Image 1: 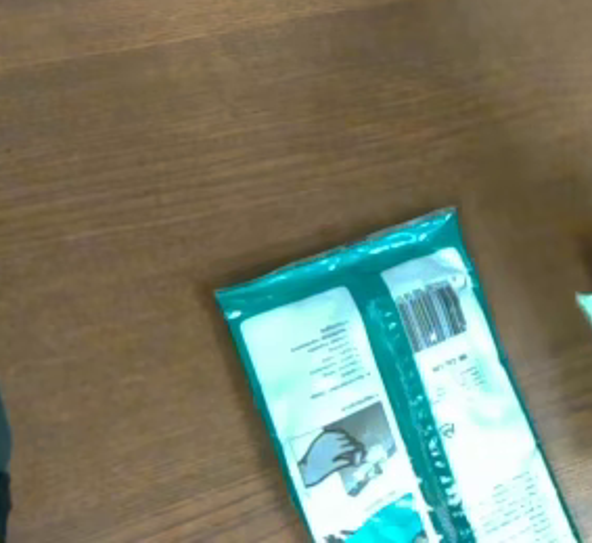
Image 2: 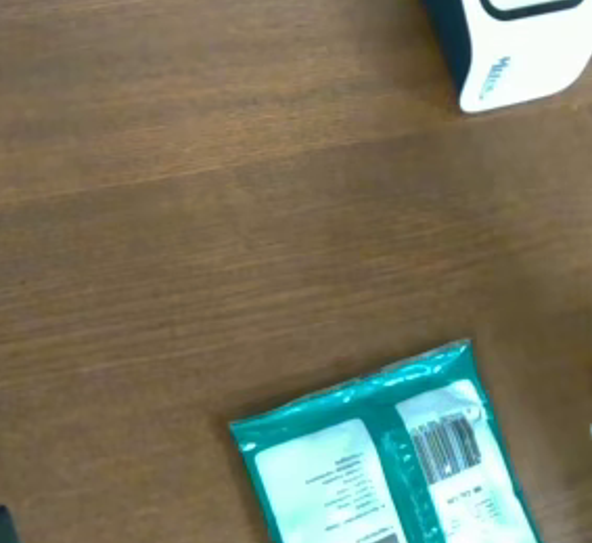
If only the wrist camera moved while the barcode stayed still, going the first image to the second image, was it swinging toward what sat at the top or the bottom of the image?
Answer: the top
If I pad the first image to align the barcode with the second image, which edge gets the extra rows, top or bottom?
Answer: top
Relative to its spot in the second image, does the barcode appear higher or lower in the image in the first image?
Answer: higher
